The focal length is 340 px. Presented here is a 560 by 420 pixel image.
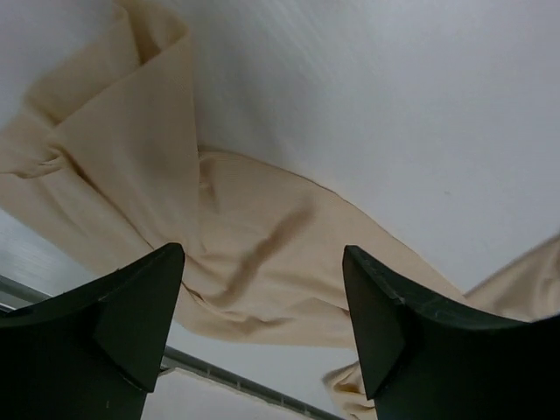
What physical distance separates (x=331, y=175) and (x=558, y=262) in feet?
0.661

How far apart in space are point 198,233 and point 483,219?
7.75 inches

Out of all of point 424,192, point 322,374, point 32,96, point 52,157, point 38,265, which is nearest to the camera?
point 32,96

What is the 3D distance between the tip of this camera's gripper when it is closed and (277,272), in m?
0.118

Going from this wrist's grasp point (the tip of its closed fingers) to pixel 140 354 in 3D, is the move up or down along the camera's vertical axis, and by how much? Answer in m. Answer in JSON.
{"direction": "down", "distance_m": 0.027}

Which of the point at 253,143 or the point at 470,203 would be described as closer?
the point at 253,143

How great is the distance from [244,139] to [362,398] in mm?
390

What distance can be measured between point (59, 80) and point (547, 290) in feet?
1.225

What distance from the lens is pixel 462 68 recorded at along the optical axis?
0.164m

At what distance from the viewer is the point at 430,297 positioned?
87 mm

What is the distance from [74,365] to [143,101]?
134mm

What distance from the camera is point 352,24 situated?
150mm

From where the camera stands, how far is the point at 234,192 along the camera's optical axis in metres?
0.212

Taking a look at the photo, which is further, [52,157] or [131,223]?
[131,223]

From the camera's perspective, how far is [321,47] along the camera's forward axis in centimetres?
15.6

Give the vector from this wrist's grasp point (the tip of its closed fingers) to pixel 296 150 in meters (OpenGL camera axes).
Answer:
(0.018, 0.052, -0.044)

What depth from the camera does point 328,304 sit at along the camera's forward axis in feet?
0.966

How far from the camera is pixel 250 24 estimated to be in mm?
148

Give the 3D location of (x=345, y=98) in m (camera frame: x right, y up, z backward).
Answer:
(0.036, 0.058, -0.173)

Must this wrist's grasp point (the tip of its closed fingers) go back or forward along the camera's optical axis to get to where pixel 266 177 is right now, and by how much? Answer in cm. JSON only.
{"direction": "forward", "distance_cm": 5.5}

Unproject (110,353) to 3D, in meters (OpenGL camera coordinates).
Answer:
(-0.042, -0.036, -0.087)

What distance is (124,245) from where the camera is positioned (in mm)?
244

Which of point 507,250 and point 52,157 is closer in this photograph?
point 52,157

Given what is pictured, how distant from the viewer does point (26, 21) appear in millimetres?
145

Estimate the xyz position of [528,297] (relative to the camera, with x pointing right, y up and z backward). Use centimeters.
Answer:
(21.8, -7.2, -29.0)

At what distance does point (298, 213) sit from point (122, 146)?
11.2cm

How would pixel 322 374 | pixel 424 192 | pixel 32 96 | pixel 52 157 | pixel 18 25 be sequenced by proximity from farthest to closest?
pixel 322 374 → pixel 424 192 → pixel 52 157 → pixel 32 96 → pixel 18 25
